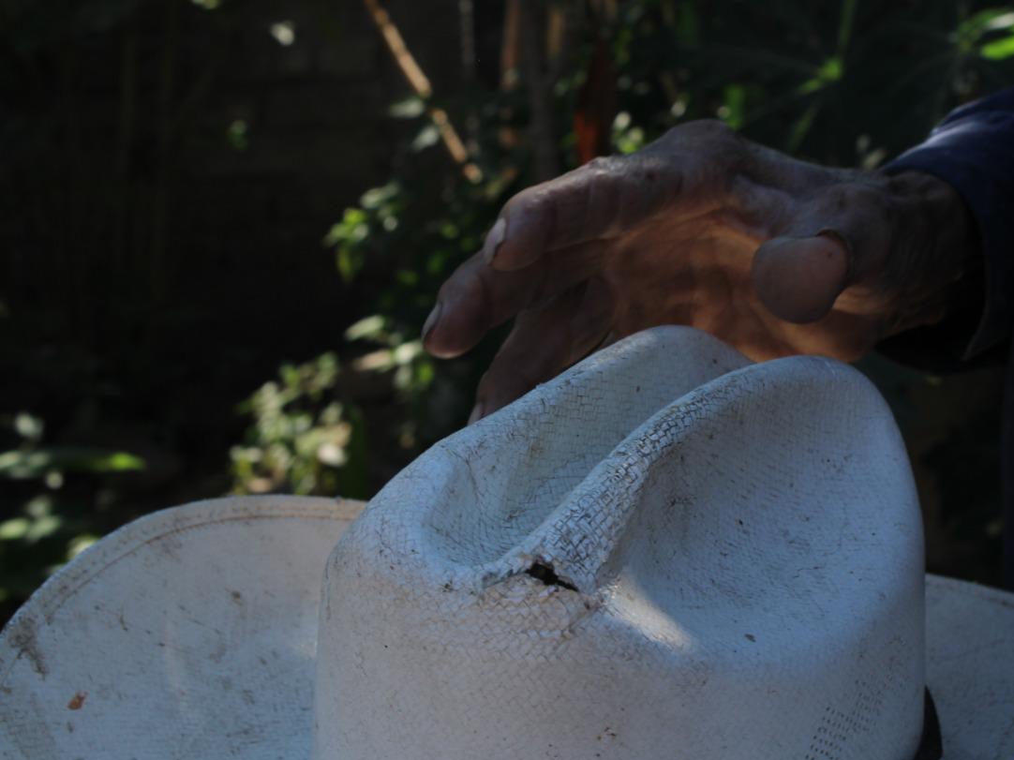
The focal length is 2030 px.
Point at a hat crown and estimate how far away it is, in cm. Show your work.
Position in the image: (633, 593)
Edge pixels: (321, 670), (917, 521)
Size in pixels = √((917 - 321)² + (670 - 521)²) = 614 px
Physical size ≈ 17.3 cm
Depth = focal length × physical size / size in pixels = 2030 × 17.3 / 614 = 57.2 cm
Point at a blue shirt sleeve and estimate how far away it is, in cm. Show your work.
Position in the image: (989, 197)
Edge pixels: (981, 353), (984, 98)
Size in pixels = √((984 - 981)² + (353 - 98)²) = 255 px
Physical size ≈ 9.5 cm
Depth = focal length × physical size / size in pixels = 2030 × 9.5 / 255 = 75.6 cm
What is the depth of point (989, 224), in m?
0.743
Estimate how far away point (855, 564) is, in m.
0.618
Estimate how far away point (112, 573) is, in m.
0.663
